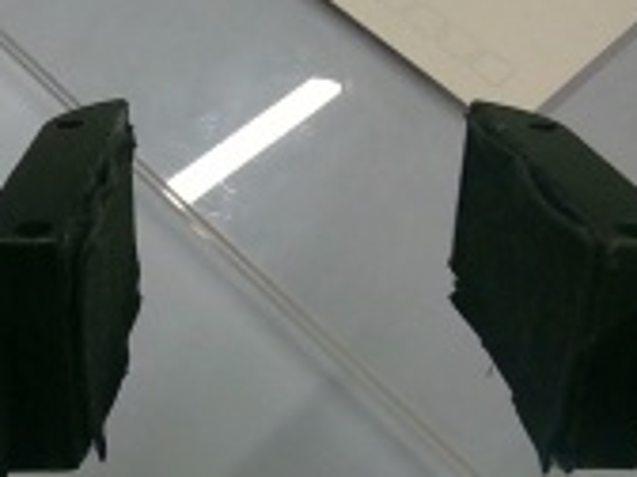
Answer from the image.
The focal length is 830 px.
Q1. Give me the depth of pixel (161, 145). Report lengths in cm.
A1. 17.3 centimeters

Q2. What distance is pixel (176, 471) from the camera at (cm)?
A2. 13.8 centimeters

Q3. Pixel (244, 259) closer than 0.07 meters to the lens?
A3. no

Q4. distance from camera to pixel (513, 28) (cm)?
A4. 21.2 centimeters

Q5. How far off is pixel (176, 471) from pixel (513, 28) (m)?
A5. 0.139 meters

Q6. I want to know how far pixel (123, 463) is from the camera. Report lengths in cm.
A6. 13.7 centimeters

